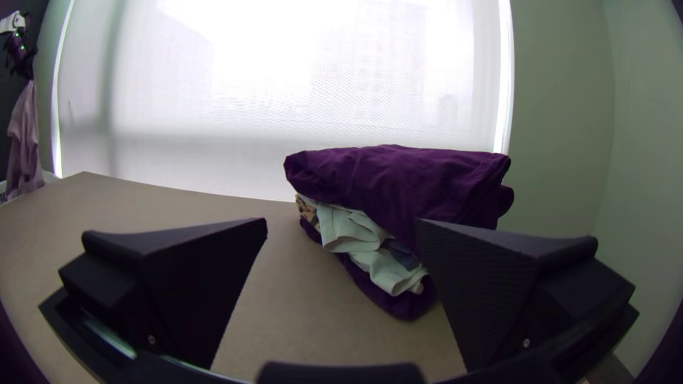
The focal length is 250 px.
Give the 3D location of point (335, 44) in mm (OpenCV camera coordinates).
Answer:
(-17, -308, 583)

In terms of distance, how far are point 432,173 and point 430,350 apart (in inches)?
7.68

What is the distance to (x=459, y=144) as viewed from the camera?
0.666m

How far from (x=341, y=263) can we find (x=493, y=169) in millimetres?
242

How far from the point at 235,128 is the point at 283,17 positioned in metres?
0.328

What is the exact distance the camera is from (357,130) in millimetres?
638

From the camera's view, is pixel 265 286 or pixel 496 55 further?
pixel 496 55

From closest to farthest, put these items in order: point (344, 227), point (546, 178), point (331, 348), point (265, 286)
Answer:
point (331, 348), point (265, 286), point (344, 227), point (546, 178)

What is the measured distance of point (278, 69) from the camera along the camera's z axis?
1.928 feet

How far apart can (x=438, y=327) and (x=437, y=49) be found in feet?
2.157

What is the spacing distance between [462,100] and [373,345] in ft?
2.164

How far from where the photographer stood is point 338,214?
0.331 m

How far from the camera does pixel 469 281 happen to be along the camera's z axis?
2.43 inches

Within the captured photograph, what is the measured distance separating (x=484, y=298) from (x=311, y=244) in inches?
14.03

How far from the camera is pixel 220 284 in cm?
6.7

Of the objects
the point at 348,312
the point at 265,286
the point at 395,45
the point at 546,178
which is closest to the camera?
the point at 348,312

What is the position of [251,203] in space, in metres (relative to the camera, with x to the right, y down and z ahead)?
(-0.208, 0.092, 0.530)

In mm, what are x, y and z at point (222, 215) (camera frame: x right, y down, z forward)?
(-241, 106, 442)

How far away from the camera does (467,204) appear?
23.0 cm

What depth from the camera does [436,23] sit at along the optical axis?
0.582 meters

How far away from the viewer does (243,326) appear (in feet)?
0.637

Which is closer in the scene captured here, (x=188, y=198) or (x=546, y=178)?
(x=188, y=198)

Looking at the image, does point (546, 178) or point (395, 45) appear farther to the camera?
point (546, 178)
